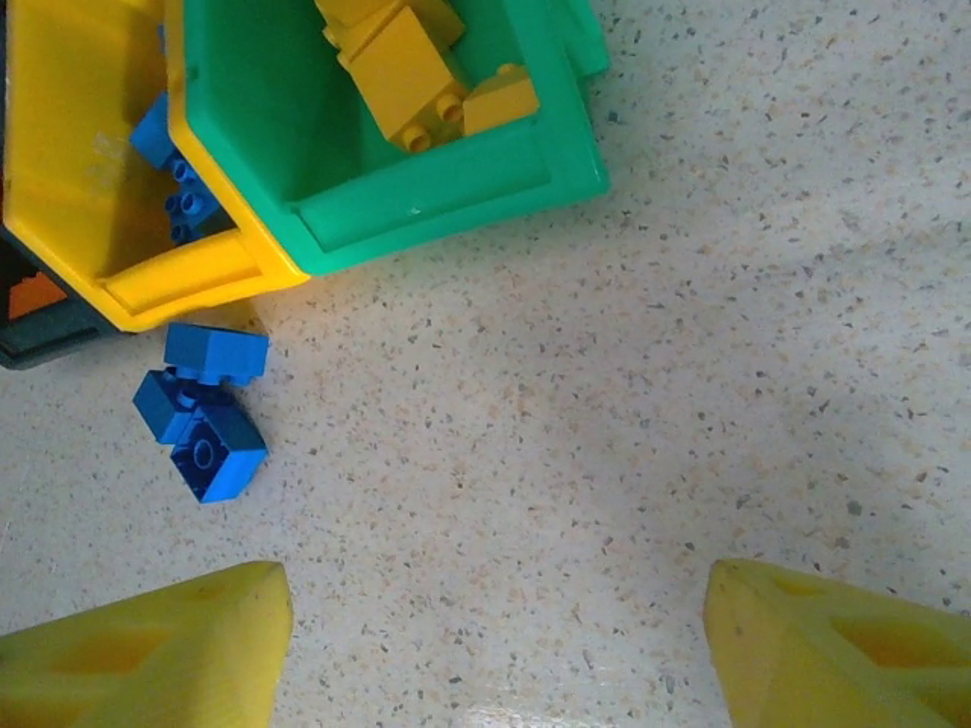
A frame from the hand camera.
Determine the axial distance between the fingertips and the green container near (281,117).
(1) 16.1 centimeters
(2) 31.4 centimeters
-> (1)
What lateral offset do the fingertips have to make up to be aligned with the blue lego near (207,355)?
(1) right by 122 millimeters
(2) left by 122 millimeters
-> (2)
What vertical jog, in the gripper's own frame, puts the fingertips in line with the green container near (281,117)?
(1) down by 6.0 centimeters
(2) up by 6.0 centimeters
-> (2)
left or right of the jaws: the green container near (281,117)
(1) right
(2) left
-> (2)
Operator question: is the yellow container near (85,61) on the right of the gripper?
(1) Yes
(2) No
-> (2)
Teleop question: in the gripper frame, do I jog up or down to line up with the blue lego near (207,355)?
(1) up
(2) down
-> (2)
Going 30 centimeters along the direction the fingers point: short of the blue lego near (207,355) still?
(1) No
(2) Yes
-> (1)
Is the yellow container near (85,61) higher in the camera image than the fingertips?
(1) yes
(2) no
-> (1)
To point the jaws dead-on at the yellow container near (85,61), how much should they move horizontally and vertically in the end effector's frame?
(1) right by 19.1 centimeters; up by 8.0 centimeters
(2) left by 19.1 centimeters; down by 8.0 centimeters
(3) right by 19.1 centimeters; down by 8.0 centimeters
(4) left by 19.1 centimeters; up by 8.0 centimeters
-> (4)
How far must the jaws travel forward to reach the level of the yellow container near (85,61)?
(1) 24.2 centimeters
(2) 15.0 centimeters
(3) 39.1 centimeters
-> (1)
